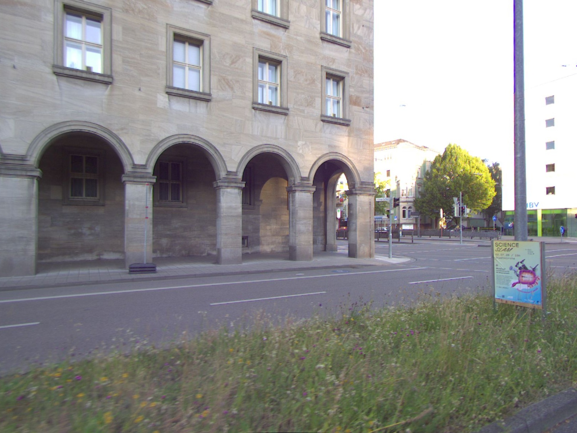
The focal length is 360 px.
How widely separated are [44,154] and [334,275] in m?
12.6

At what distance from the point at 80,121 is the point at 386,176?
59.2 metres

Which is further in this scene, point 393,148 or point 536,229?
point 393,148

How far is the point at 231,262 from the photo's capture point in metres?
14.5

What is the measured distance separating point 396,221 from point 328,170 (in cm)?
4898

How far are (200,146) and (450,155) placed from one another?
183ft

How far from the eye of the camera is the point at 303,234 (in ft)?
54.7

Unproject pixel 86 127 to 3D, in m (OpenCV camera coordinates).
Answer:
(-6.98, -2.96, 12.28)

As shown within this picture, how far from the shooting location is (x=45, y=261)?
1410cm

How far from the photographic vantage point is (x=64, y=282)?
1040 cm

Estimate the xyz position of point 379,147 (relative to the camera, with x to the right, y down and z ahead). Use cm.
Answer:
(1790, -1308, 6978)

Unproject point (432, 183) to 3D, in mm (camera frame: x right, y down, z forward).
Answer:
(24259, -5425, 59848)

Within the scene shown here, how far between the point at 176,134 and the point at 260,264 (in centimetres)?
585

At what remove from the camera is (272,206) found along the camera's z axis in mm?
19748

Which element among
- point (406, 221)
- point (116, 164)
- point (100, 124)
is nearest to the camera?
point (100, 124)

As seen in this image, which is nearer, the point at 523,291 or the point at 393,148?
the point at 523,291

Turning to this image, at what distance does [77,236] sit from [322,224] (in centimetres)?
1275

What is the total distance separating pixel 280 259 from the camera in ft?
51.6

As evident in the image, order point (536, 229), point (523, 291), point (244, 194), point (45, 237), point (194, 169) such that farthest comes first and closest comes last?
point (536, 229)
point (244, 194)
point (194, 169)
point (45, 237)
point (523, 291)

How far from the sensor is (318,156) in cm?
1713

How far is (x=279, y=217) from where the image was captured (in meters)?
19.9

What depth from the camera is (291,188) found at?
54.7ft

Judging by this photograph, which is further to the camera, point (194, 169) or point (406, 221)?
point (406, 221)
